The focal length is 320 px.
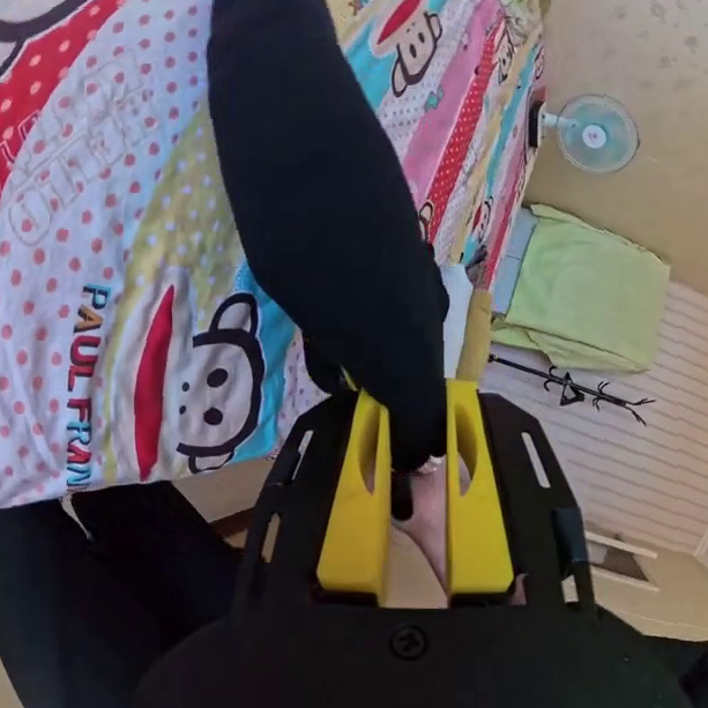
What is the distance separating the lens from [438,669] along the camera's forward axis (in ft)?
0.116

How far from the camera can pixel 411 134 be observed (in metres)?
0.408

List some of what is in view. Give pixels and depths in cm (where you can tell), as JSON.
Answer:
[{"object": "green cloth", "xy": [581, 291], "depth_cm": 153.3}, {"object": "cartoon-print bedsheet", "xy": [73, 285]}, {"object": "fan", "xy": [590, 133], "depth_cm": 79.8}]

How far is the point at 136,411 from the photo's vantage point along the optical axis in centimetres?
20.3

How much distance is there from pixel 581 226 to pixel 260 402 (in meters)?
2.058

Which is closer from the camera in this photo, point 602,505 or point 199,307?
point 199,307

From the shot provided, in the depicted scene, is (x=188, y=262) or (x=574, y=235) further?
(x=574, y=235)

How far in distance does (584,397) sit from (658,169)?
56.28 inches

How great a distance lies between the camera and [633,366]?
56.91 inches

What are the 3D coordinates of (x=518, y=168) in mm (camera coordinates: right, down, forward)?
(525, -661, 926)

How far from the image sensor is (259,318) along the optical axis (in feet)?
0.973

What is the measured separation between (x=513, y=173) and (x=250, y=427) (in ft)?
3.547

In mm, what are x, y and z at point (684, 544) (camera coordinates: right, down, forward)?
(2359, 1382, 1248)

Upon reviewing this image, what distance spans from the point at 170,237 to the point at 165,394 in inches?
4.26

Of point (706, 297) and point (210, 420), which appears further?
point (706, 297)

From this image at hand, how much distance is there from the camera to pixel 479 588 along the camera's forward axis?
0.052 m

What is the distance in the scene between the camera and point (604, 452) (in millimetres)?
1619

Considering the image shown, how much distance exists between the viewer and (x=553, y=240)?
5.253 feet
